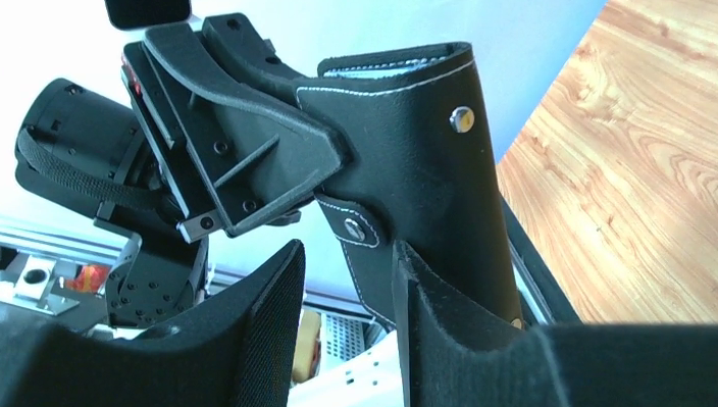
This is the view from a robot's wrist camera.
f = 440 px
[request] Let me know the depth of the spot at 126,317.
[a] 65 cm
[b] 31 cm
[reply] [b] 31 cm
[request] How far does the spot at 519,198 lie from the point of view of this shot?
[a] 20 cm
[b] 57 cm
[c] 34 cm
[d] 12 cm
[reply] [b] 57 cm
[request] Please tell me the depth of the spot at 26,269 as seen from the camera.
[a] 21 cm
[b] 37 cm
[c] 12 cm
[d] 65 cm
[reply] [d] 65 cm
